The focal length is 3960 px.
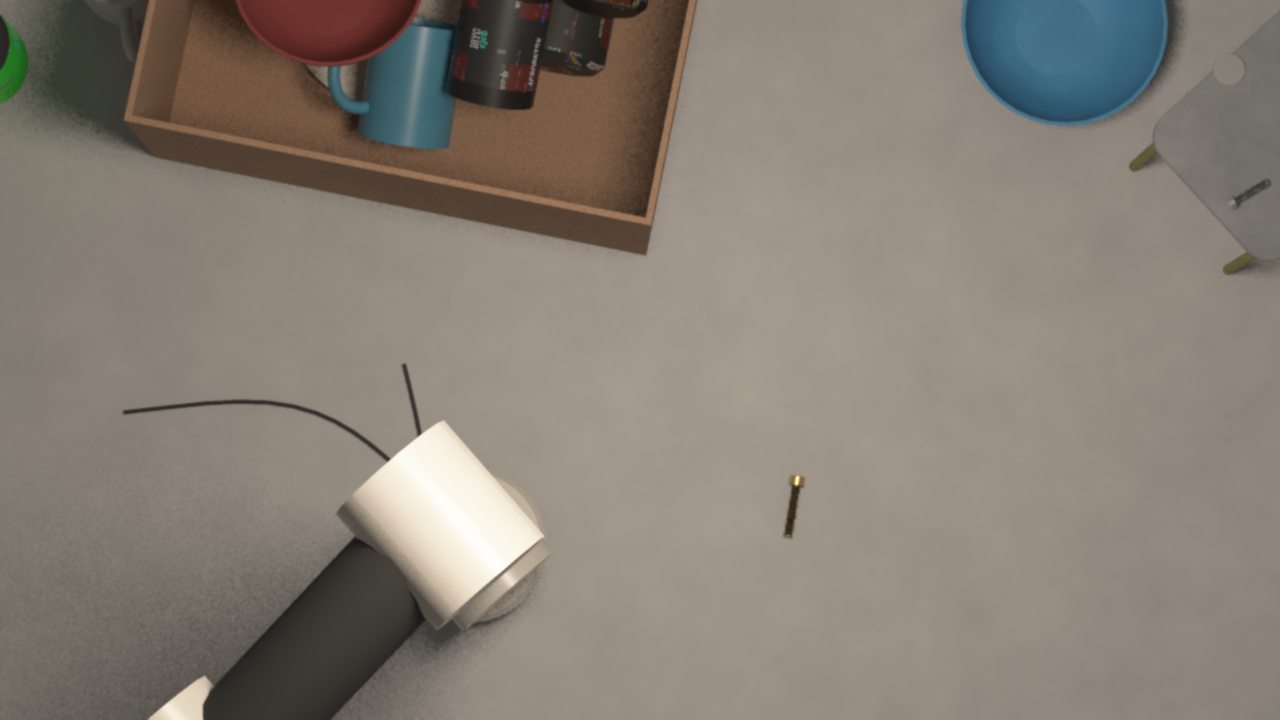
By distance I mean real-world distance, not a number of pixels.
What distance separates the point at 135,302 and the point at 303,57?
264 millimetres

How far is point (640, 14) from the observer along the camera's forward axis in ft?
10.420

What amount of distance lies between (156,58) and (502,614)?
51.1 centimetres

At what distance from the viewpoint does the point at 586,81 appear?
3171 mm

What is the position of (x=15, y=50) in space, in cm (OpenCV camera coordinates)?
(-48.8, -24.2, 309.4)

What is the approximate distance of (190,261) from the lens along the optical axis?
3.159 m

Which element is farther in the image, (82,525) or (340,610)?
(82,525)

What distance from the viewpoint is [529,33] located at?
3033 millimetres

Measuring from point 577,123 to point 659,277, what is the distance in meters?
0.140

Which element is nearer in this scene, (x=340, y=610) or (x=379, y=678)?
(x=340, y=610)

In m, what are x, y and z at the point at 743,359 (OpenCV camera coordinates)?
(0.083, 0.000, 3.159)

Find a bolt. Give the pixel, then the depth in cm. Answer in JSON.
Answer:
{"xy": [793, 502], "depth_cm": 314.3}

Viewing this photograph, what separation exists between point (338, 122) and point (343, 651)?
0.704 meters

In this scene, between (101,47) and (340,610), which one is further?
(101,47)

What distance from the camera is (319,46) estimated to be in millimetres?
3064

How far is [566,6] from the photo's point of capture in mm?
3090

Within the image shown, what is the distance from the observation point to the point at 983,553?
3150 mm

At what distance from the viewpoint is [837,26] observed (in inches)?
125.21
